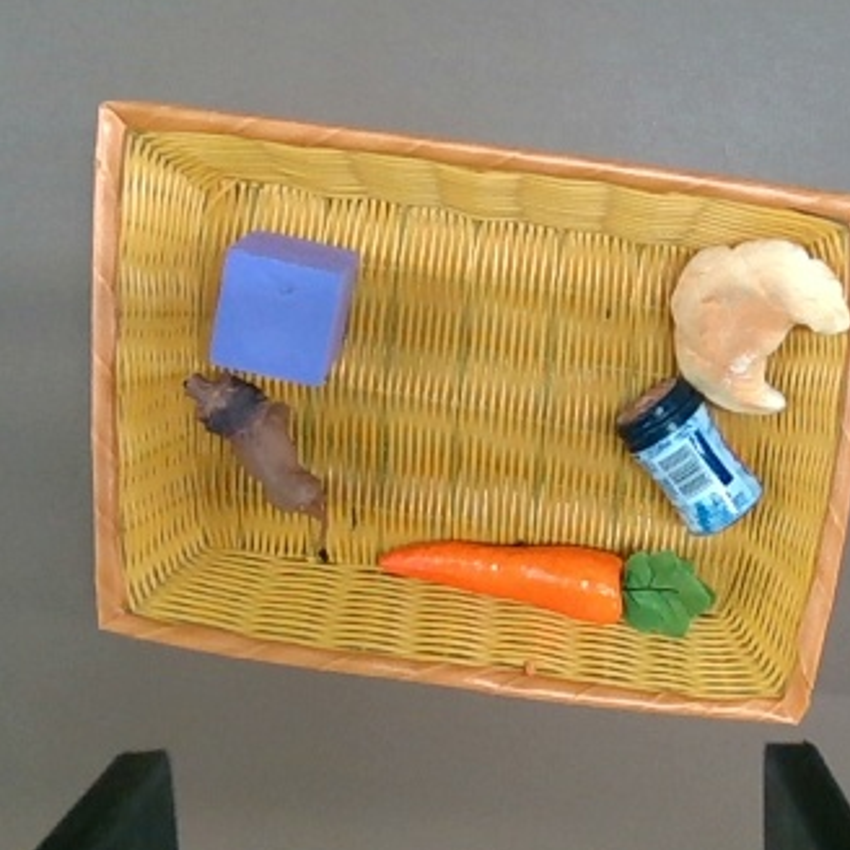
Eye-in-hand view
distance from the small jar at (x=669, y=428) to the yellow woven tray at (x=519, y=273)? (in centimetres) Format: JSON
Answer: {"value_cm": 12.0}
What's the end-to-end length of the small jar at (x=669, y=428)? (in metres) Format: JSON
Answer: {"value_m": 0.083}
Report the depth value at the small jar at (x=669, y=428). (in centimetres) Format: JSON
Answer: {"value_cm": 53.8}
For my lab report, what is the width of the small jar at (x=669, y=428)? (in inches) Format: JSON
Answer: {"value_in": 1.7}
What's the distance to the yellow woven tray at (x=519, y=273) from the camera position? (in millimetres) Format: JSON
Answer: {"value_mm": 561}
